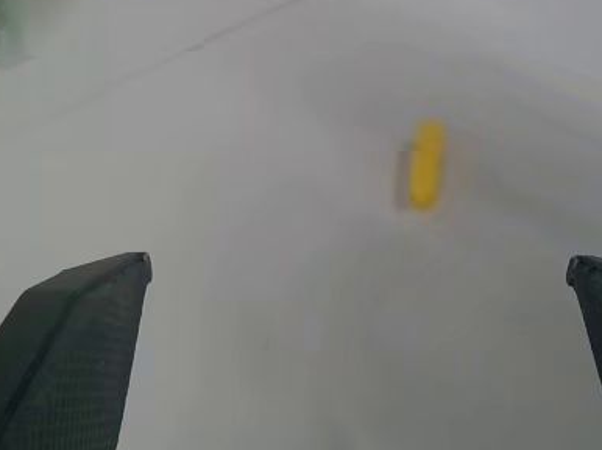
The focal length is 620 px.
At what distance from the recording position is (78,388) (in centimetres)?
7.2

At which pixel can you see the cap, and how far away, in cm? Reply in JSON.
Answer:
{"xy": [424, 165], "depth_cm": 21.2}

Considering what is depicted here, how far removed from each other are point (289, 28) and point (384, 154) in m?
0.093

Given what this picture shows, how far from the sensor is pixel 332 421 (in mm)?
163

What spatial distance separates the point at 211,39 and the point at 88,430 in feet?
0.795

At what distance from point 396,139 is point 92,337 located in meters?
0.175

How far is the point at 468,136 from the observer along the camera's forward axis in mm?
229

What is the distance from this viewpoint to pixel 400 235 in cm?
20.6

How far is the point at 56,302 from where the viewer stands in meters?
0.074

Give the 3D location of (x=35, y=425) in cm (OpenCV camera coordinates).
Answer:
(-2.7, 2.1, 6.3)

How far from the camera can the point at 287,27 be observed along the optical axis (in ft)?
0.940

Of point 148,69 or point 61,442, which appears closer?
point 61,442

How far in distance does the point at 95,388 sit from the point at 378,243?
13.9 cm

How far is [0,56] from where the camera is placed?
0.969ft

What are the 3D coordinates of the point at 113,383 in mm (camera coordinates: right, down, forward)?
(-26, 22, 85)

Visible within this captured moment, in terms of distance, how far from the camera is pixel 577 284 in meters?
0.102
